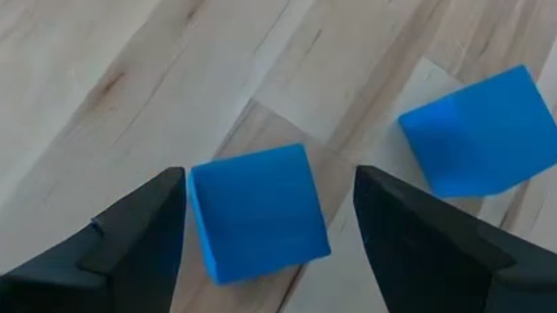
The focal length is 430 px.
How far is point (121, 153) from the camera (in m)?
0.134
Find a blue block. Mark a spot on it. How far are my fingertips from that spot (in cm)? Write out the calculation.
Where the fingertips would meet: pixel (276, 189), depth: about 11.0 cm
Blue block: pixel (486, 138), depth: about 12.1 cm
Ahead = object depth - fingertip depth = 12.1 - 11.0 = 1.1 cm
Right of the fingertips: about 6.1 cm
Down from the fingertips: about -1.2 cm
Distance = sqrt(ahead^2 + right^2 + down^2) = sqrt(1.1^2 + 6.1^2 + (-1.2)^2) = 6.3 cm
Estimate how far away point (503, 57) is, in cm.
16.3
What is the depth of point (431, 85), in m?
0.155
